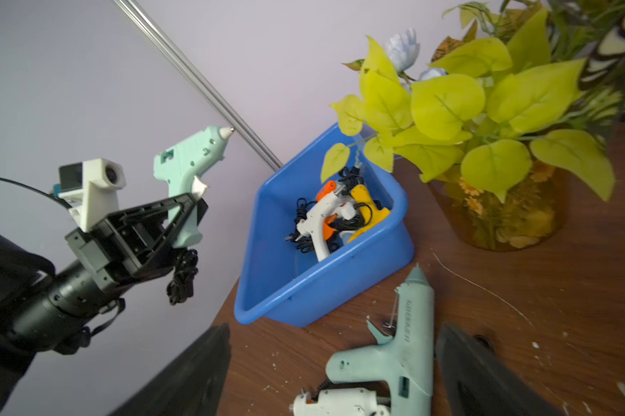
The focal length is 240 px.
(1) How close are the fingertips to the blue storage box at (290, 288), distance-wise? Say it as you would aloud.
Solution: Twenty-five centimetres.
